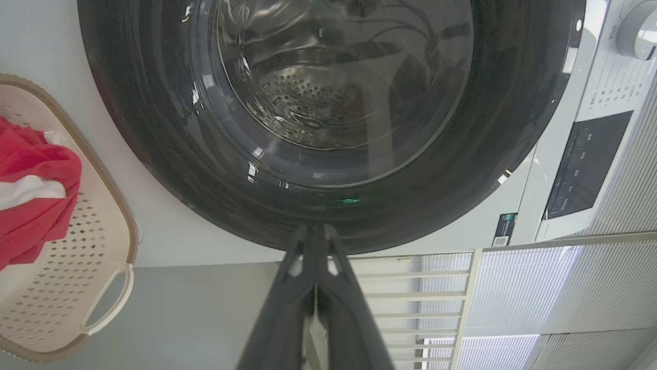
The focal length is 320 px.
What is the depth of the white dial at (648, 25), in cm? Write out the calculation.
Actual span ≈ 5.4 cm
Endpoints: (641, 58), (655, 0)
Apparent span = √((655 − 641)² + (58 − 0)²) = 60 px
Distance from the camera = focal length × actual span / apparent span = 320 × 5.4 / 60 = 28.8 cm
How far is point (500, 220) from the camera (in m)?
0.45
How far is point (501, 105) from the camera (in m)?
0.33
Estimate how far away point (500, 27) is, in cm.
29.4
